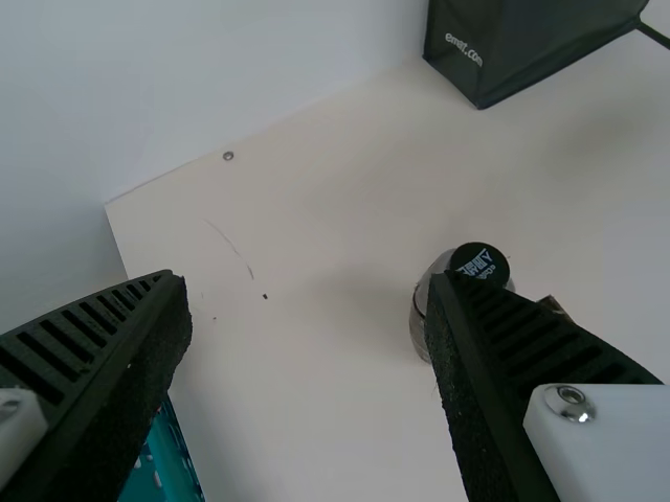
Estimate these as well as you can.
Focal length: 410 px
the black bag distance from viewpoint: 0.474 metres.
